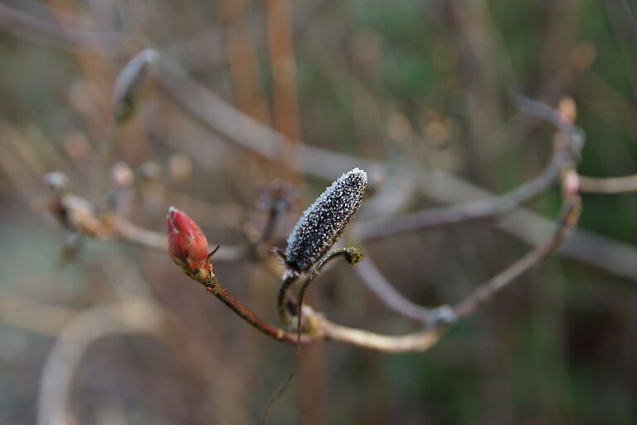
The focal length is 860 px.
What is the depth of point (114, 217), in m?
0.20
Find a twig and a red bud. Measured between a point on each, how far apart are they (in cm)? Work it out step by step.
Twig: pixel (247, 313), depth ≈ 13.9 cm
Red bud: pixel (187, 243), depth ≈ 13.1 cm
Gap in the image plane ≈ 1.4 cm
Depth gap = 13.9 − 13.1 = 0.8 cm
Distance = √(gap in the image plane² + depth gap²) = √(1.4² + 0.8²) = 1.6 cm
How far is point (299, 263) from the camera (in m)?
0.14
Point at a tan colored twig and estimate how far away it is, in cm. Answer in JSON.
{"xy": [523, 261], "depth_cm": 18.6}
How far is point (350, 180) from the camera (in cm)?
13.4
